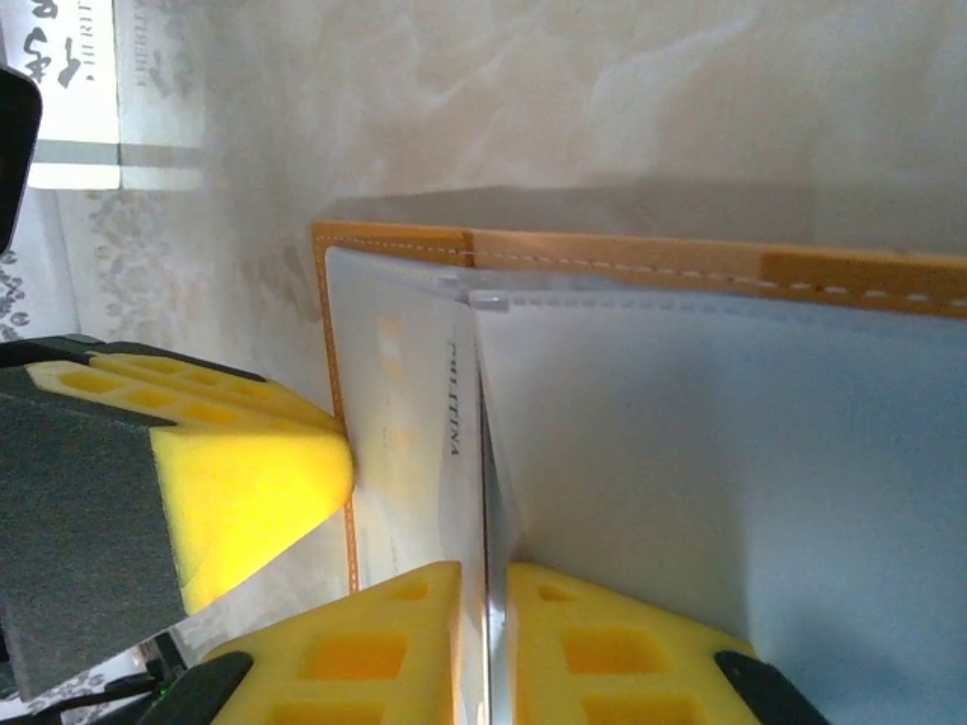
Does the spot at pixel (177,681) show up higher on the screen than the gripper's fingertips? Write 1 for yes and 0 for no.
0
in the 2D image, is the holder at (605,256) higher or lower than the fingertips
higher
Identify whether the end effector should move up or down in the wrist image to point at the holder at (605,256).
up
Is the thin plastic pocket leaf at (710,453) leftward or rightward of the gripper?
right
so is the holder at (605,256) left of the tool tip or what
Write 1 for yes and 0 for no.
0
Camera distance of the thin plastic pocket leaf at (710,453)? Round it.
0.07 m
